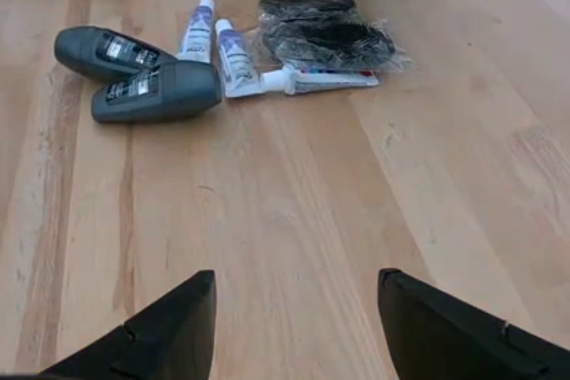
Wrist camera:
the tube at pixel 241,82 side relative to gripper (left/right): Left
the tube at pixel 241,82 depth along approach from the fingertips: 29.8 centimeters
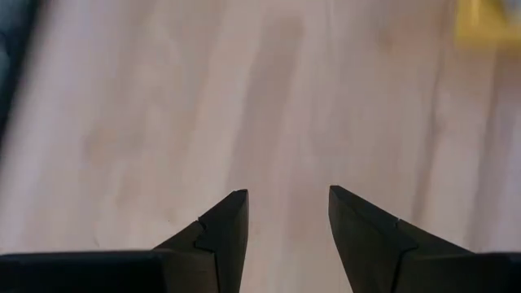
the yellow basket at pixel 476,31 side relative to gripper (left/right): Right
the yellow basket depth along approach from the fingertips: 13.5 centimeters
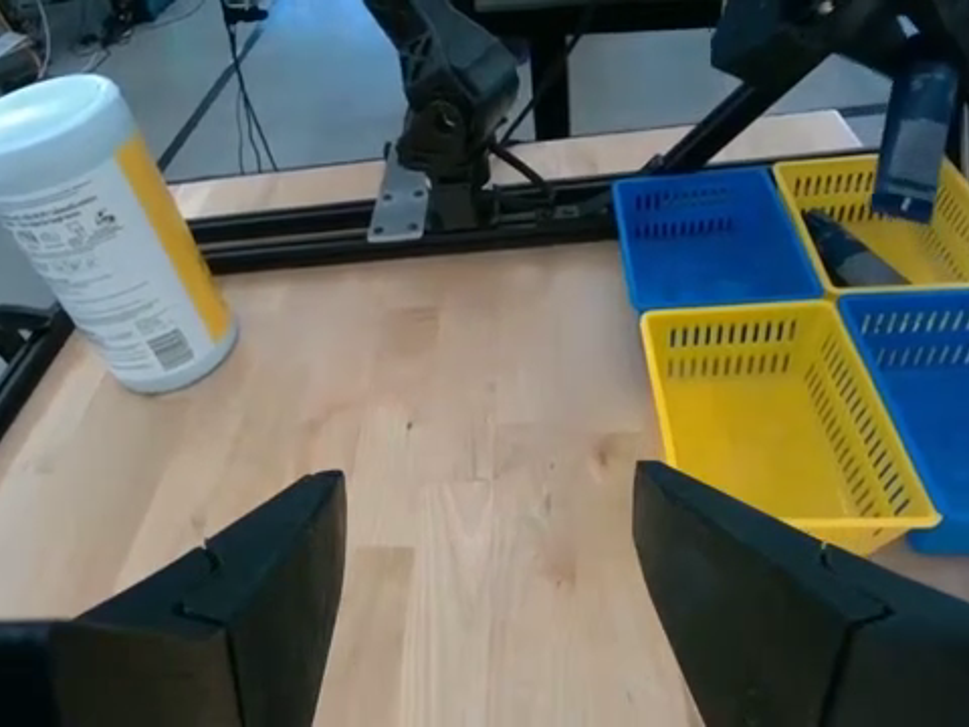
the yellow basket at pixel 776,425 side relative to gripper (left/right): Right
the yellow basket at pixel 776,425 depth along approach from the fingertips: 26.6 centimeters
